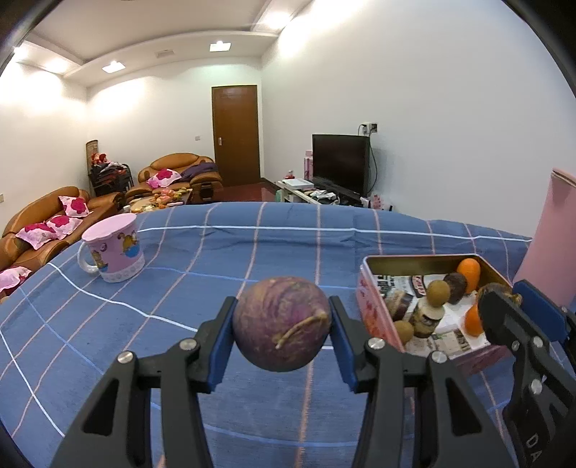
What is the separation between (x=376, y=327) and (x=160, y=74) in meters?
4.833

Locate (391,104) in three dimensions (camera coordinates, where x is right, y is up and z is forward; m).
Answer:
(0.753, 0.976, 1.147)

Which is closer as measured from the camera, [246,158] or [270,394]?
[270,394]

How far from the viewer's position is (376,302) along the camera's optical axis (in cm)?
18.2

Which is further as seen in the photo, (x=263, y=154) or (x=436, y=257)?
(x=263, y=154)

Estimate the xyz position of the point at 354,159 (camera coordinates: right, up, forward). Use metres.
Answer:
(0.536, 0.637, 1.476)

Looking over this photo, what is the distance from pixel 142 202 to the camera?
187.6 centimetres

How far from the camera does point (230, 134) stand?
3803 mm

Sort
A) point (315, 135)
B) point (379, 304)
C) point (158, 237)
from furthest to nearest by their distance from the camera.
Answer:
point (315, 135)
point (158, 237)
point (379, 304)

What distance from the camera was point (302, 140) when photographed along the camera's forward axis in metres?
2.518

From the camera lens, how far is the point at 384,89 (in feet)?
3.746

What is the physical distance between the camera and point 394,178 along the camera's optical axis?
52.31 inches

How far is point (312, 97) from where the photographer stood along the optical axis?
2063 mm

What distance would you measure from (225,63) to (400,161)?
3.998m

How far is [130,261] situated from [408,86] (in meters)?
1.615

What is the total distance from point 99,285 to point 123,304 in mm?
95

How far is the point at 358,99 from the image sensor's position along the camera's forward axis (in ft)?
4.706
